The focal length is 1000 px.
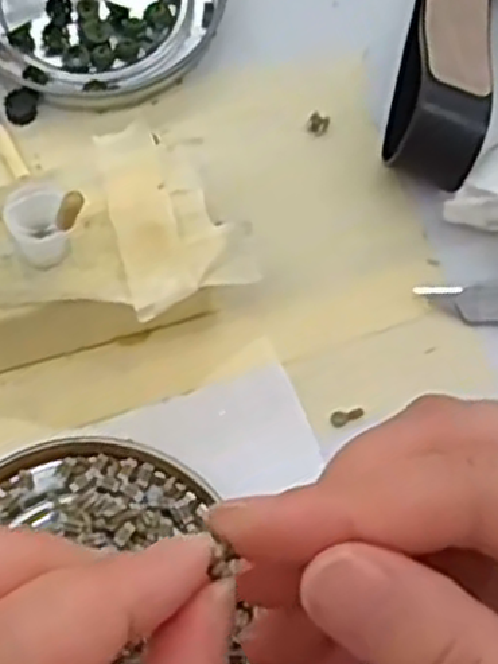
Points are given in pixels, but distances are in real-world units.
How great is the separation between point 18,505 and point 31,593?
9.9cm

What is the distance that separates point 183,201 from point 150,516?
76 mm

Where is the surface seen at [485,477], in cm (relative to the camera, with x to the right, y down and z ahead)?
(3.9, 2.4, 16.6)

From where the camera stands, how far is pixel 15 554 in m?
0.154

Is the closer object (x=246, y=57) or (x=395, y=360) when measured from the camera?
(x=395, y=360)

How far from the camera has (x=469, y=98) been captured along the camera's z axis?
0.874ft

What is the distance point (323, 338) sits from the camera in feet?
0.869

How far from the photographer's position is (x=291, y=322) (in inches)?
10.46

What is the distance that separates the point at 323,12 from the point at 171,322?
0.363 ft

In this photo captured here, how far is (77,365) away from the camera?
0.256 meters

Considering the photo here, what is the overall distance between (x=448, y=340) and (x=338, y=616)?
121 mm

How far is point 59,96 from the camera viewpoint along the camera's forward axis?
28.3 centimetres

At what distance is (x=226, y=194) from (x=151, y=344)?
48 millimetres

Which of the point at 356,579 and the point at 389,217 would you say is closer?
the point at 356,579

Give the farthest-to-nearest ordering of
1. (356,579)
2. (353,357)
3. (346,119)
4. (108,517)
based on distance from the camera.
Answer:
(346,119) > (353,357) > (108,517) > (356,579)

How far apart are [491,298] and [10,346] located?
126mm

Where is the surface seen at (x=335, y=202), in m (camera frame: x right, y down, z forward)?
(0.024, -0.036, 0.280)

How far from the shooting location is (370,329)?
26.7cm

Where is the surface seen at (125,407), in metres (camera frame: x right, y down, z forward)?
(-0.031, 0.019, 0.252)

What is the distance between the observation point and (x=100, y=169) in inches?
9.44

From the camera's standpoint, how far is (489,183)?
0.267 m

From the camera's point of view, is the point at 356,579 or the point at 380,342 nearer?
the point at 356,579

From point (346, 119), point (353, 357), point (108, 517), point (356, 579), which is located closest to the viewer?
point (356, 579)
